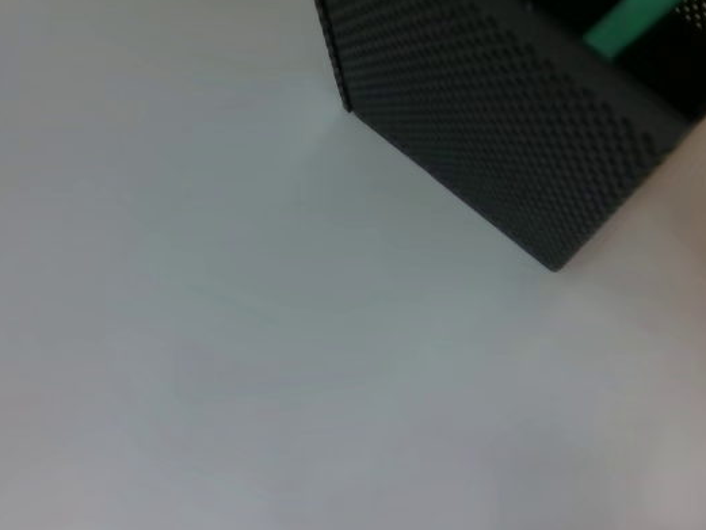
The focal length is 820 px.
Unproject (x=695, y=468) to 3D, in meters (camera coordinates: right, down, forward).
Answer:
(0.080, 0.048, 0.193)

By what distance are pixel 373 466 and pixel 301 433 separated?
0.019 metres

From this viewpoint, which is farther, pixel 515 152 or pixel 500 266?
pixel 500 266

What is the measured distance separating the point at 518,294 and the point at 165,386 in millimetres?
91

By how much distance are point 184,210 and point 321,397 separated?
61 millimetres

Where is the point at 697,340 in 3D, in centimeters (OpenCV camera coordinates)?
(8.3, 1.8, 19.8)

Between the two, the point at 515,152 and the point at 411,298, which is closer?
the point at 515,152

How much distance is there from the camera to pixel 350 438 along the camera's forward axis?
0.658ft

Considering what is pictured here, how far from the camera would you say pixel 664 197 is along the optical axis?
20.6 cm

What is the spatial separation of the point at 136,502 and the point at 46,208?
8.0 centimetres

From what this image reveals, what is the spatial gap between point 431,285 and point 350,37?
0.225ft

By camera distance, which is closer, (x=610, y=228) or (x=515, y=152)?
(x=515, y=152)

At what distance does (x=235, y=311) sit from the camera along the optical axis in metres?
0.209

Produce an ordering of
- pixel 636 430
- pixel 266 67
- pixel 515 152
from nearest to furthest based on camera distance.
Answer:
pixel 515 152 < pixel 636 430 < pixel 266 67

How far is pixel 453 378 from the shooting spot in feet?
0.661

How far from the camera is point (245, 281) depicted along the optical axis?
0.691ft

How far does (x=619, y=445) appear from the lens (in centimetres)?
19.5

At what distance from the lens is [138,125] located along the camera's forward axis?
22.3cm

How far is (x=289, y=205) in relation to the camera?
214 mm

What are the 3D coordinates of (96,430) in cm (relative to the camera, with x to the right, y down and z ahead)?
(-6.3, 4.1, 20.6)

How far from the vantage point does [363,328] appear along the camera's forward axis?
0.206 metres

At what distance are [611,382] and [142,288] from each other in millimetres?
119

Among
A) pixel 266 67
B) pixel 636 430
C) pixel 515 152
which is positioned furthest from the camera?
pixel 266 67
